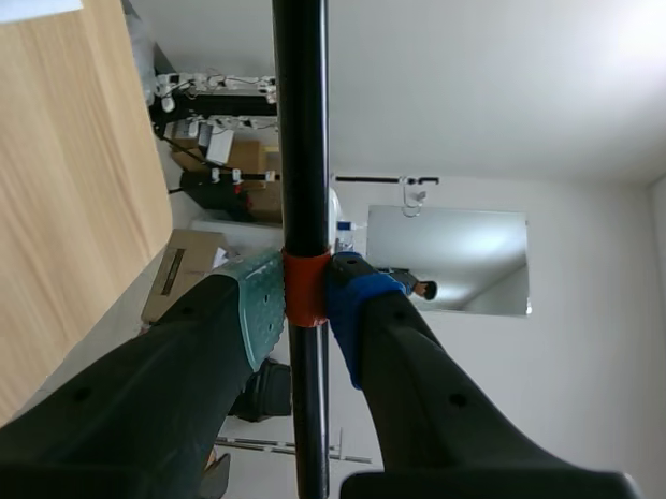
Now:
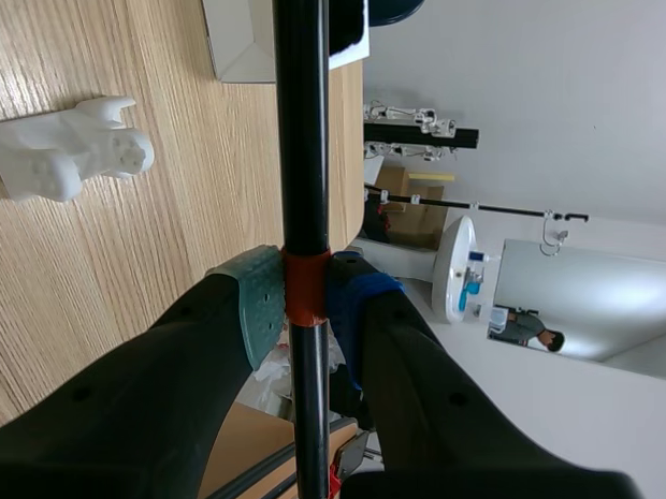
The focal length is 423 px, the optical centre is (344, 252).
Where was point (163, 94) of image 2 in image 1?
out of view
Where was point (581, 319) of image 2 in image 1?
[446, 272]
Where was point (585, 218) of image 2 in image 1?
[436, 180]
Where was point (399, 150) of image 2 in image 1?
[248, 123]
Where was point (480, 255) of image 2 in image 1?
[347, 225]
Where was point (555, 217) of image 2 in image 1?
[409, 182]
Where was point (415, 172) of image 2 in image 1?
[270, 145]
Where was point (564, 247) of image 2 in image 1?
[424, 207]
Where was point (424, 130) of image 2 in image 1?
[270, 100]
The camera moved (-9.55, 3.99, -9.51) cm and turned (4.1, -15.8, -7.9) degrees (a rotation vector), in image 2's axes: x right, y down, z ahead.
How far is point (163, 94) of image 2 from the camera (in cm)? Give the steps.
Same point in image 1: out of view, so can't triangulate
Depth by eye ~ 30.1 cm
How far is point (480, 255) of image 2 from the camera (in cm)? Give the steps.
Same point in image 1: (347, 225)
Lens distortion: small
Corrected for the turn = (347, 225) rotated by (-4.1, 15.8, 7.9) degrees = (468, 264)
Parallax in x = 468 - 480 = -12 px
Pixels from centre = 468 - 344 = 124 px
Depth = (focal length * move right - pixels from centre * move ahead) / parallax = (423 * (-9.55) - 124 * (-9.51)) / (-12) = (-4039.65 - (-1179.24)) / (-12) = -2860.41 / (-12) = 238.4 cm
